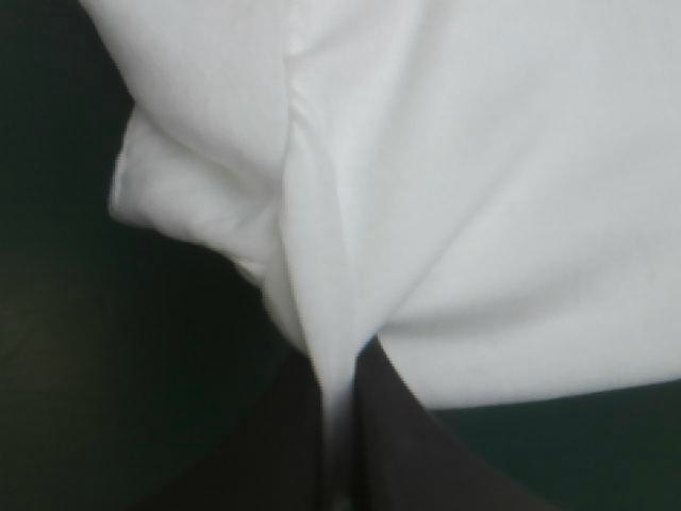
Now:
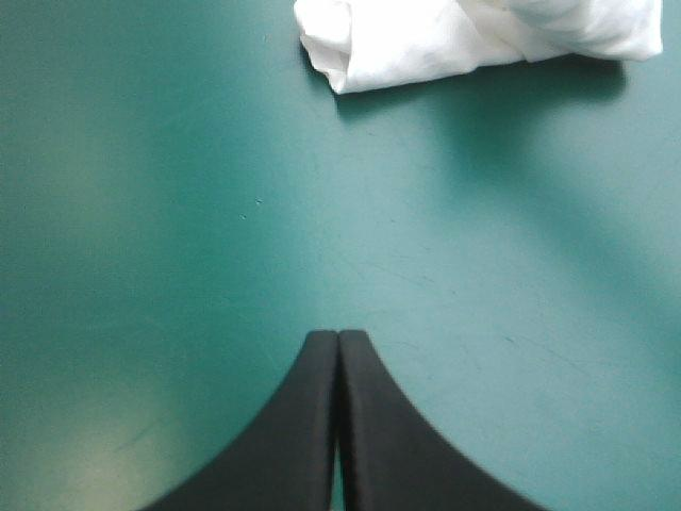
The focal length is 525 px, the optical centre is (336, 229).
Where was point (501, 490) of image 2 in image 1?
on the gripper
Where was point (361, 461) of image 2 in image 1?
on the gripper
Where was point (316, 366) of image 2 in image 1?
on the gripper
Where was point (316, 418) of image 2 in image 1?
on the gripper
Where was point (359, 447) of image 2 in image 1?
on the gripper
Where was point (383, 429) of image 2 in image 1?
on the gripper
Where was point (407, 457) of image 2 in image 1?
on the gripper
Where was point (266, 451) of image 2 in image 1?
on the gripper
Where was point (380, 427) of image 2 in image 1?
on the gripper
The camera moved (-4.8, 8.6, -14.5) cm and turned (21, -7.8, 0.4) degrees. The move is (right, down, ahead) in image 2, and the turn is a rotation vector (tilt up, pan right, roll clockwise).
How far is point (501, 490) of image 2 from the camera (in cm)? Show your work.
In image 1: it moves with the camera, so can't triangulate
Depth by eye ≈ 6.2 cm
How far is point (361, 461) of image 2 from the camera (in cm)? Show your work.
In image 1: it moves with the camera, so can't triangulate
Depth by eye ≈ 7.0 cm
